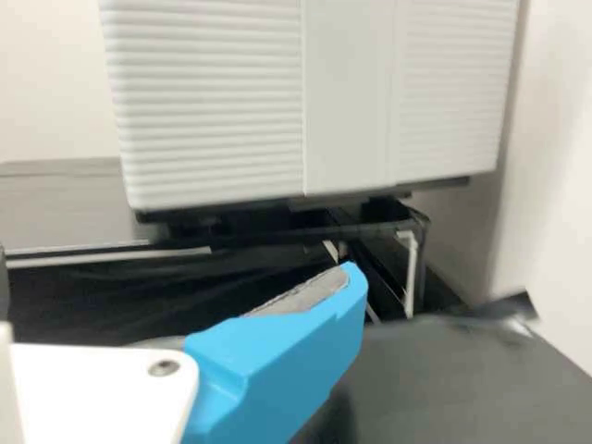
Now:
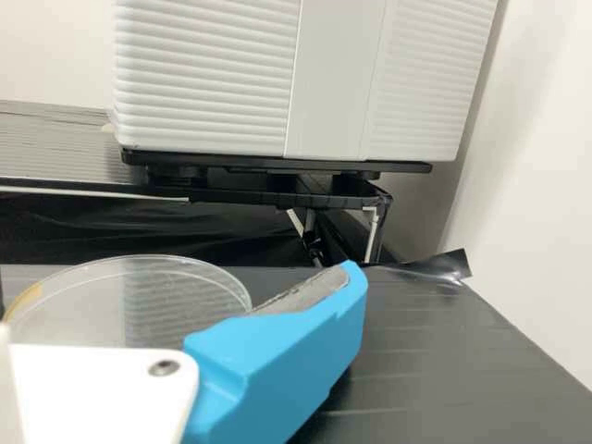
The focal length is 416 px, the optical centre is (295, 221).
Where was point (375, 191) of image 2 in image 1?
[409, 213]
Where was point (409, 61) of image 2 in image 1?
[429, 72]
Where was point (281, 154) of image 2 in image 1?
[301, 192]
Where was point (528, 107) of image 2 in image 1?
[572, 103]
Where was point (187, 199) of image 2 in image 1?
[208, 248]
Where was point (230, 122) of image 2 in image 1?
[243, 167]
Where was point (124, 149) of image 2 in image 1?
[137, 210]
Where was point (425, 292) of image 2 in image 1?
[486, 350]
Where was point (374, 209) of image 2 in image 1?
[410, 235]
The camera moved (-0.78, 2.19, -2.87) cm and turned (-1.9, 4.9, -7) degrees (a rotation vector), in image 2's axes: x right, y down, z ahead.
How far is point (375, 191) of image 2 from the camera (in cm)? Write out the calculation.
Same point in image 1: (409, 213)
Lens distortion: small
With the camera's turn undone = (409, 213) rotated by (1.9, -4.9, 7) degrees = (373, 211)
Shift in y = 211 - 191 = 20 px
Pixels from centre = 211 - 221 = -10 px
Depth = (focal length * move down - pixels from centre * move ahead) / shift = (416 * 2.19 - (-10) * (-2.87)) / 20 = (911.04 - 28.7) / 20 = 882.34 / 20 = 44.1 cm
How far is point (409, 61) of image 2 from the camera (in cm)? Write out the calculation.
Same point in image 1: (429, 72)
Lens distortion: small
With the camera's turn undone = (429, 72) rotated by (1.9, -4.9, 7) degrees = (410, 75)
Shift in y = 75 - 61 = 14 px
Pixels from centre = 75 - 221 = -146 px
Depth = (focal length * move down - pixels from centre * move ahead) / shift = (416 * 2.19 - (-146) * (-2.87)) / 14 = (911.04 - 419.02) / 14 = 492.02 / 14 = 35.1 cm
